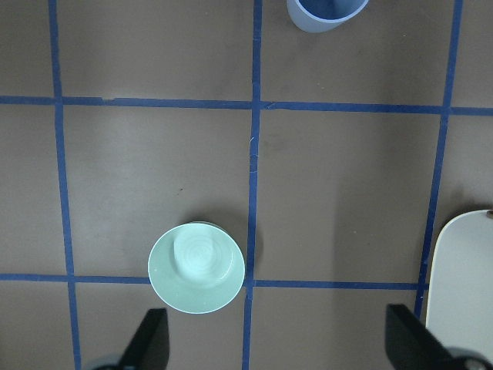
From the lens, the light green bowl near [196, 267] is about 19.1 inches away.
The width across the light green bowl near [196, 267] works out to 4.7 inches.
